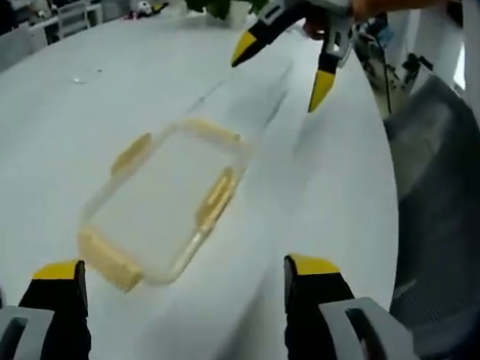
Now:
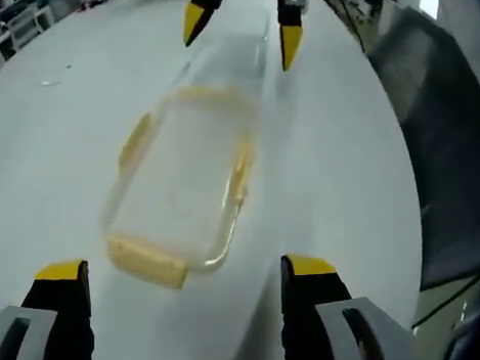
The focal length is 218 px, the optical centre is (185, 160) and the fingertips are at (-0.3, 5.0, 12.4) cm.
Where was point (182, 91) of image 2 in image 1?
[189, 121]
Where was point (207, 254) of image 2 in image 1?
[163, 268]
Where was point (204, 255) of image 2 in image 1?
[160, 268]
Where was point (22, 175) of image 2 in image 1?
[27, 156]
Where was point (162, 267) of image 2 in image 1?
[118, 267]
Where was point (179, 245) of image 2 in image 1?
[141, 255]
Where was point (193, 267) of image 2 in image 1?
[148, 276]
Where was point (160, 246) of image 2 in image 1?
[123, 249]
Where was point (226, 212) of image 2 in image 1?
[190, 238]
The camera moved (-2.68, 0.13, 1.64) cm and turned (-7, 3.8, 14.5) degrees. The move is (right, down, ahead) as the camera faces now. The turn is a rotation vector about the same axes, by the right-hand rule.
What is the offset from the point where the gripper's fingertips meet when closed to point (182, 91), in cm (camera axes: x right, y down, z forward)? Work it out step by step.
Match in image 1: (189, 121)
Lens distortion: small
Corrected for the turn = (189, 121) rotated by (7, -3.8, -14.5) degrees = (161, 95)
Shift in x = 161 − 182 = -21 px
Pixels from centre = 161 − 185 = -24 px
Depth = (focal length × move right − pixels from centre × move ahead) / shift = (218 × (-2.68) − (-24) × 1.64) / (-21) = (-584.24 − (-39.36)) / (-21) = -544.88 / (-21) = 25.9 cm
Right of the camera ≈ -0.3 cm
Down from the camera ≈ -8.5 cm
From the fingertips = (right, down, depth) − fingertips = (-0.3, -8.5, 25.9) − (-0.3, 5.0, 12.4) = (0.0, -13.5, 13.5) cm
Between the fingers? no
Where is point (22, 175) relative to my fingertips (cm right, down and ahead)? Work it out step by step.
Match in image 1: (27, 156)
Lens distortion: too large to triangulate
Estimated depth ≈ 22.0 cm
Right of the camera ≈ -20.9 cm
Down from the camera ≈ 1.9 cm
From the fingertips = (right, down, depth) − fingertips = (-20.9, 1.9, 22.0) − (-0.3, 5.0, 12.4) = (-20.6, -3.1, 9.6) cm
Between the fingers? no
